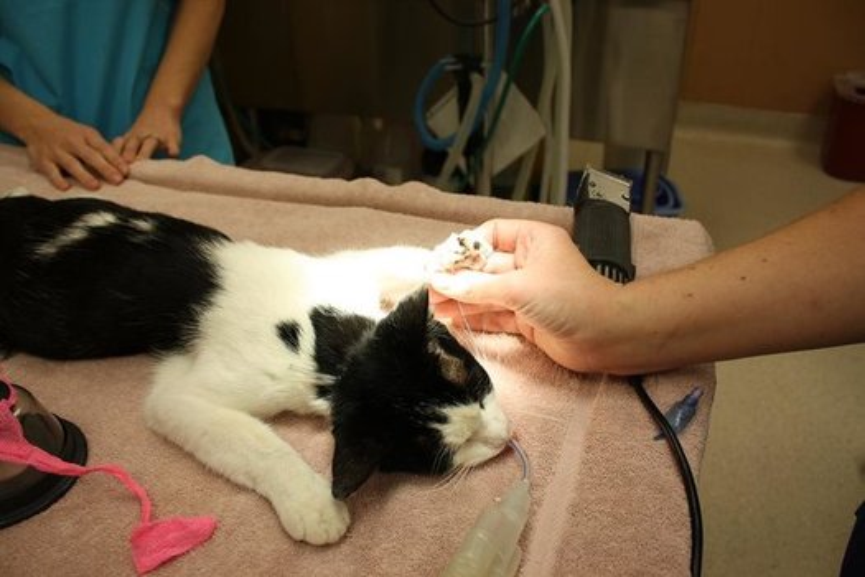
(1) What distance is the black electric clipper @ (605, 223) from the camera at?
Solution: Approximately 90.6 cm.
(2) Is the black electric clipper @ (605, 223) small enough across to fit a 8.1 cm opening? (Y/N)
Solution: Y.
